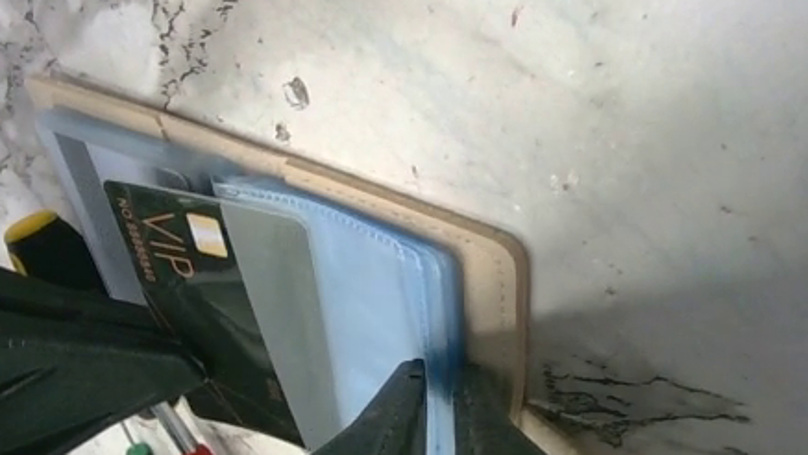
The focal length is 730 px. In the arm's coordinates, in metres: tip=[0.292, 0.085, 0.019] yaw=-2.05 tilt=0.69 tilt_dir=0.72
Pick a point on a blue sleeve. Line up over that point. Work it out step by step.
Blue sleeve: at (372, 298)
Where the gripper would land: (446, 374)
Offset right in the image ≈ -0.020 m
Offset up in the image ≈ 0.010 m
Image right, in the arm's axes = (cos(yaw), sin(yaw)) = (cos(-2.05), sin(-2.05)) = (-0.461, -0.887)
Image up, in the arm's axes = (-sin(yaw), cos(yaw)) = (0.887, -0.461)
Move = offset right × image right + offset up × image up = -0.020 × (-0.461, -0.887) + 0.010 × (0.887, -0.461) = (0.018, 0.013) m
Goal = tip + move = (0.292, 0.085) + (0.018, 0.013) = (0.310, 0.098) m
Length of the move = √(0.018² + 0.013²) = 0.022 m
Lined up before moving (within 0.02 m)? 0.022 ≥ 0.02, so no
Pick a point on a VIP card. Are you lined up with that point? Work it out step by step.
VIP card: at (169, 233)
Where the gripper would land: (446, 374)
Offset right in the image ≈ -0.076 m
Offset up in the image ≈ 0.011 m
Image right, in the arm's axes = (cos(yaw), sin(yaw)) = (cos(-2.05), sin(-2.05)) = (-0.461, -0.887)
Image up, in the arm's axes = (-sin(yaw), cos(yaw)) = (0.887, -0.461)
Move = offset right × image right + offset up × image up = -0.076 × (-0.461, -0.887) + 0.011 × (0.887, -0.461) = (0.045, 0.062) m
Goal = tip + move = (0.292, 0.085) + (0.045, 0.062) = (0.337, 0.147) m
Length of the move = √(0.045² + 0.062²) = 0.077 m
Lined up (within 0.02 m)? 0.077 ≥ 0.02, so no
